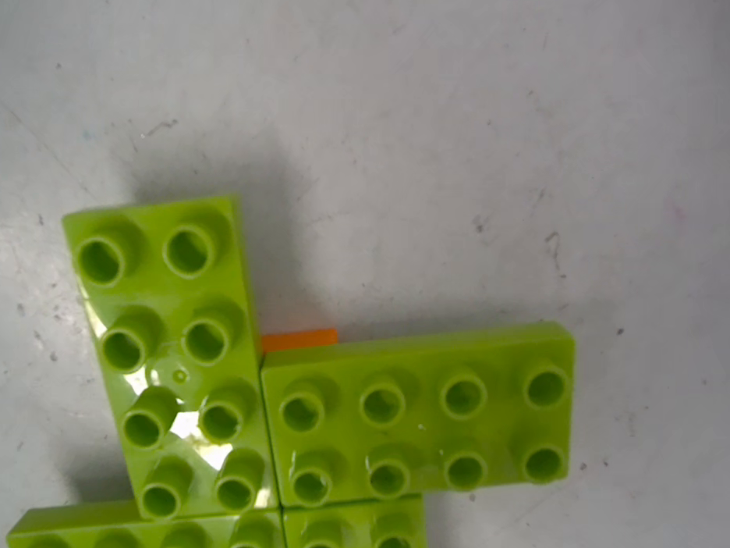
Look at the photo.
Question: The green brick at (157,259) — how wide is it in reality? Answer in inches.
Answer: 1.2 inches

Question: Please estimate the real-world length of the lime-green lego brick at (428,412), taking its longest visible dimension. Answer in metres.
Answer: 0.061 metres

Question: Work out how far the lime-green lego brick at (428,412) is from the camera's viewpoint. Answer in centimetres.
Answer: 10.7 centimetres

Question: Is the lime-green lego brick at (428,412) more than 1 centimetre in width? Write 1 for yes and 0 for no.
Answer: 1

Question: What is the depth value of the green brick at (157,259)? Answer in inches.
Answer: 3.9 inches

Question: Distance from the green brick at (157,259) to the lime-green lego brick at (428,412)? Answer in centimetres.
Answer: 6.0 centimetres

